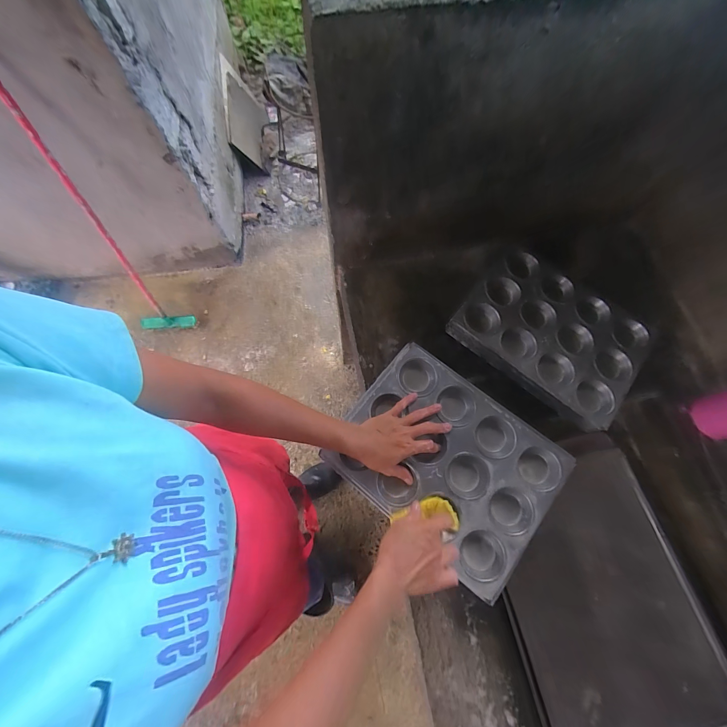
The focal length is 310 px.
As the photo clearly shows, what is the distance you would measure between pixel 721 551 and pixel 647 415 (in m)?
0.252

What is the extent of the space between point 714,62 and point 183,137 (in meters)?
1.435

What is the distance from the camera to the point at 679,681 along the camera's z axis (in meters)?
0.524

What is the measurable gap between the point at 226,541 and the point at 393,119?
472 millimetres

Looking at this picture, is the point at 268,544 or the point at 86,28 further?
the point at 86,28

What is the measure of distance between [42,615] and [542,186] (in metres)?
0.777

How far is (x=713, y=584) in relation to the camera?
0.572 metres

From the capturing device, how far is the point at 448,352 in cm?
62.0

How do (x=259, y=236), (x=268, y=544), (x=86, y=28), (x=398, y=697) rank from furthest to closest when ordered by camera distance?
1. (x=259, y=236)
2. (x=398, y=697)
3. (x=86, y=28)
4. (x=268, y=544)

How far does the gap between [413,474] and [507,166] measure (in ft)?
1.683

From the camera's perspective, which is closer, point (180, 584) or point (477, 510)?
point (180, 584)

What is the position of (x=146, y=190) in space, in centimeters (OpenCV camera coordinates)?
(-83.1, -66.2, 118.5)

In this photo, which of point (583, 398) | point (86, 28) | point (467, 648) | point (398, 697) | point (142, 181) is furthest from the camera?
point (142, 181)

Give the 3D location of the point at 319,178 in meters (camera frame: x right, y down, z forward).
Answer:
(-0.266, -1.126, 1.884)

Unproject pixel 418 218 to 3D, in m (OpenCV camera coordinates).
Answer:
(0.099, -0.263, 0.561)

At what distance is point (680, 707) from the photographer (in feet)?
1.694

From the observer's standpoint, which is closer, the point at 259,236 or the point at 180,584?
the point at 180,584

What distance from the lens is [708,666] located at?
0.522m

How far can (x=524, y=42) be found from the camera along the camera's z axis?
1.125 feet

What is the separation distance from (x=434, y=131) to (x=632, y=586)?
0.830m

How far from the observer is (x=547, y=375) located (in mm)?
595

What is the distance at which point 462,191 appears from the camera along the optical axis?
1.684 ft

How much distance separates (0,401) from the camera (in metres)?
0.171
